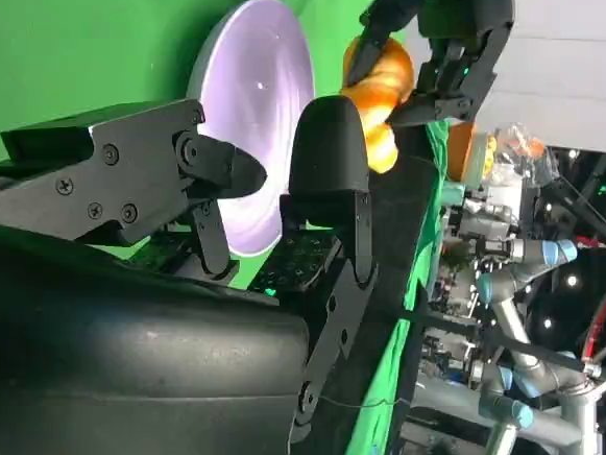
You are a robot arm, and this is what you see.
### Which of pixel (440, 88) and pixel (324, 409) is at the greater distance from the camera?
pixel (324, 409)

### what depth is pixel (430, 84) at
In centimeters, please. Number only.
29.1

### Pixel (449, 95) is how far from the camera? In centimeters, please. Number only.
27.2

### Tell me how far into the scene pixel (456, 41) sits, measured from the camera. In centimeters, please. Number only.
26.9

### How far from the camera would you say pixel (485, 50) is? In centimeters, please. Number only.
25.9

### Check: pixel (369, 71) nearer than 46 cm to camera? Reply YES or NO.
YES

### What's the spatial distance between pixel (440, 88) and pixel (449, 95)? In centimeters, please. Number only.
0.9

